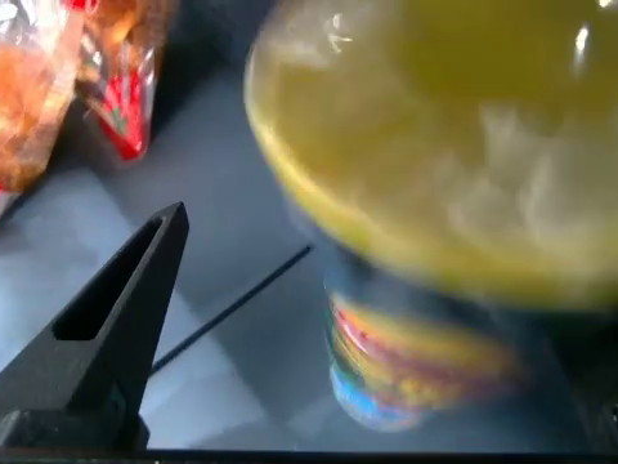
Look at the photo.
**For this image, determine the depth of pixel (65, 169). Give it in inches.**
13.6 inches

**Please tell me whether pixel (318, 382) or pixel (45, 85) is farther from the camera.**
Pixel (45, 85)

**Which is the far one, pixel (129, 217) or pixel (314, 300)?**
Pixel (129, 217)

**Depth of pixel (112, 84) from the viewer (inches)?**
12.3 inches

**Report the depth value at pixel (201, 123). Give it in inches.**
13.9 inches

